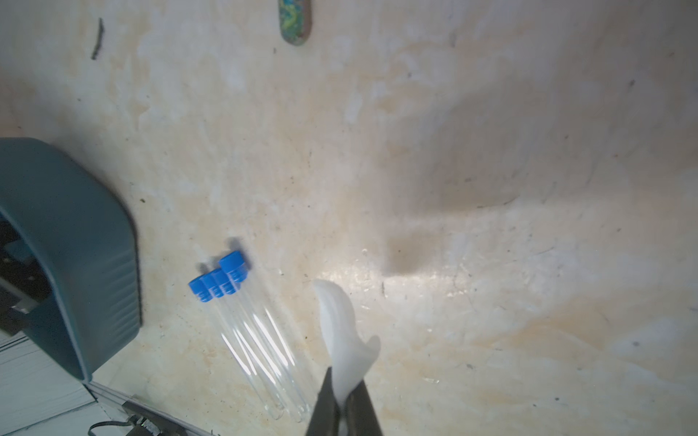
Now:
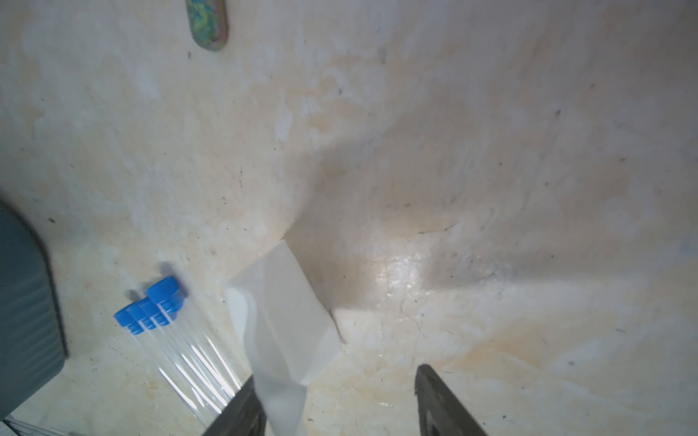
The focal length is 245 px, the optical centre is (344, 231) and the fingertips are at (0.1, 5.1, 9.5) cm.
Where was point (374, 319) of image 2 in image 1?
[426, 293]
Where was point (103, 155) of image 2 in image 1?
[191, 142]
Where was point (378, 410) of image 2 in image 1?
[423, 385]
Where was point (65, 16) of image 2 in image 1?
[174, 26]
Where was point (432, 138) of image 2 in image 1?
[497, 114]
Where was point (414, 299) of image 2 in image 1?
[468, 273]
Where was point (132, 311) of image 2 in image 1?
[205, 279]
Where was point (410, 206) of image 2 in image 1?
[470, 181]
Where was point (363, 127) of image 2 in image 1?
[429, 106]
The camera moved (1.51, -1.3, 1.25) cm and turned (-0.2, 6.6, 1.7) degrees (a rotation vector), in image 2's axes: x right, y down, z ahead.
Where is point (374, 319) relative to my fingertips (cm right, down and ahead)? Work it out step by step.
In image 1: (426, 293)
Lens distortion: small
Without the rotation = (426, 293) rotated by (0.2, -6.6, -1.7) degrees = (397, 288)
Shift in y = 288 - 319 = -31 px
Pixels from centre = 288 - 231 = 57 px
Depth = (focal length * move down - pixels from centre * move ahead) / shift = (245 * (-1.3) - 57 * 1.25) / (-31) = (-318.5 - 71.25) / (-31) = -389.75 / (-31) = 12.6 cm
Right of the camera ≈ 1.5 cm
Down from the camera ≈ 4.2 cm
From the fingertips = (right, down, depth) - fingertips = (1.5, 4.2, 12.6) - (0.1, 5.1, 9.5) = (1.4, -0.9, 3.1) cm
Would the fingertips close on that exact spot? no
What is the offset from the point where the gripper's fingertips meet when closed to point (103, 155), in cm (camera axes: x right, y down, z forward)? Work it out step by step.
In image 1: (191, 142)
Lens distortion: small
Without the rotation = (191, 142) rotated by (0.2, -6.6, -1.7) degrees = (145, 139)
Shift in x = 145 - 103 = 42 px
Pixels from centre = 145 - 344 = -199 px
Depth = (focal length * move right - pixels from centre * move ahead) / shift = (245 * 1.51 - (-199) * 1.25) / 42 = (369.95 - (-248.75)) / 42 = 618.7 / 42 = 14.7 cm
Right of the camera ≈ -14.6 cm
Down from the camera ≈ -4.3 cm
From the fingertips = (right, down, depth) - fingertips = (-14.6, -4.3, 14.7) - (0.1, 5.1, 9.5) = (-14.7, -9.4, 5.2) cm
Would the fingertips close on that exact spot? no
